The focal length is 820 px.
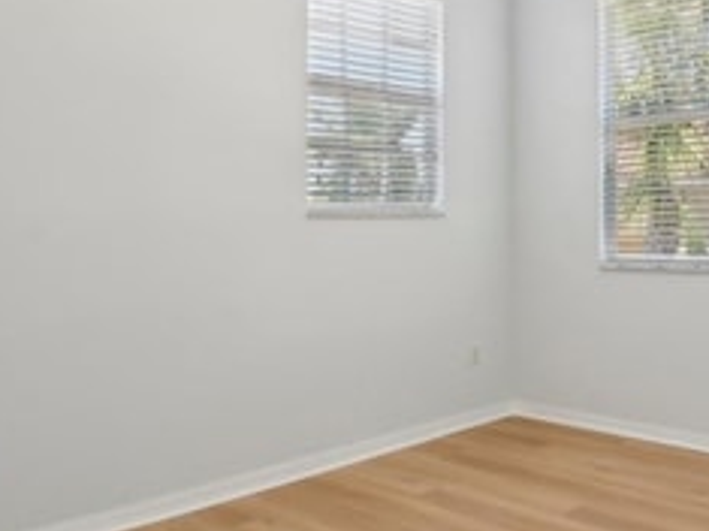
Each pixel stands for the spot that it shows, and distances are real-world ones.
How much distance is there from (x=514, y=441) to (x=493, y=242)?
44.2 inches

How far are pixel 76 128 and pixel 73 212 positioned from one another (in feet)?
1.00

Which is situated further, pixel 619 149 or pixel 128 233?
pixel 619 149

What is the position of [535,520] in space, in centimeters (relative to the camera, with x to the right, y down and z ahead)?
(69, 94, 304)

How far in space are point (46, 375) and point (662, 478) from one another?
8.02ft

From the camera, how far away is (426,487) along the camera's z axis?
351 centimetres

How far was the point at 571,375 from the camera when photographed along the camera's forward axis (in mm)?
4401

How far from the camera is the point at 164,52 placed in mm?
3347

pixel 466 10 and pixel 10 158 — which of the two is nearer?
pixel 10 158

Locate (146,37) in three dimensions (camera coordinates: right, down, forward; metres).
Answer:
(-0.77, -0.89, 3.29)

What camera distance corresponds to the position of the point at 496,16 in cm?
456

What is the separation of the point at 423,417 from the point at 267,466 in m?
0.95

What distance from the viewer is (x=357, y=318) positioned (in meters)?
4.01

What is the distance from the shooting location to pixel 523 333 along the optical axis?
4.66 meters

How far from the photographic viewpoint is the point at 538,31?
447 cm

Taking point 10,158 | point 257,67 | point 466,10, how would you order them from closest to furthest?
point 10,158, point 257,67, point 466,10

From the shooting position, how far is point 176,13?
11.1ft

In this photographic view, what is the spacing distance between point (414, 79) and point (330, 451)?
1.89 meters

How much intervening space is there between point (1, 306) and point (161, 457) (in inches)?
33.0

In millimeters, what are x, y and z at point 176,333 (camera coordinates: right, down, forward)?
(-663, 254, 3432)

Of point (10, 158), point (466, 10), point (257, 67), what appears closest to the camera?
point (10, 158)

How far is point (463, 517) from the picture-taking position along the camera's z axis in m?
3.13
